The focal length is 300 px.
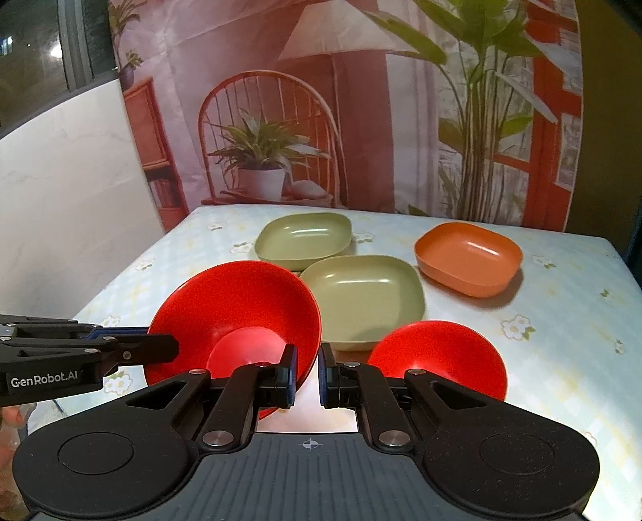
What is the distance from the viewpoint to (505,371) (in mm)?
188

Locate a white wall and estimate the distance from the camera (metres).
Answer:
(68,180), 0.781 metres

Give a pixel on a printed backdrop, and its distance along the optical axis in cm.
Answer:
[321,100], 52.7 cm

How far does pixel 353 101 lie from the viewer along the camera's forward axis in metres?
0.503

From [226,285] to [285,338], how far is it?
0.054 meters

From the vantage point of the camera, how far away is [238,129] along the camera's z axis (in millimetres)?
647

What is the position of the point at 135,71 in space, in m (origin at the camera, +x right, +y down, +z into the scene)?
(-0.516, -0.626, 0.628)

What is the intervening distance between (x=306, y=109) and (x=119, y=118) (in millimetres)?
779

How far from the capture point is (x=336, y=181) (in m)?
0.638

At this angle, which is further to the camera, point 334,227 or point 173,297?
point 334,227

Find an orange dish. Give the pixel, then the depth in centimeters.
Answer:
(470, 257), 38.4 centimeters

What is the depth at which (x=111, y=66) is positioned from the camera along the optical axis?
79.6 centimetres

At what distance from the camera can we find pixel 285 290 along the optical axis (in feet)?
0.617

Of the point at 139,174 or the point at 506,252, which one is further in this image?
the point at 139,174

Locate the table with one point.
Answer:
[562, 361]

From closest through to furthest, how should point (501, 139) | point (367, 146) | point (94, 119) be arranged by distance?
point (501, 139)
point (367, 146)
point (94, 119)

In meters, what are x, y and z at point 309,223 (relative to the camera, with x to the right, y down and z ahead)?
(0.003, -0.096, 0.504)

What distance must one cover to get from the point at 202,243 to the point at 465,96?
557mm

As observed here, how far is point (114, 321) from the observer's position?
39.6 centimetres

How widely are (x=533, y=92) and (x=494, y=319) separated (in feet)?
1.348

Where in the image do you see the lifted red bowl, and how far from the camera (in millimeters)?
[237,317], 203 millimeters

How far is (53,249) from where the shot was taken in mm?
809
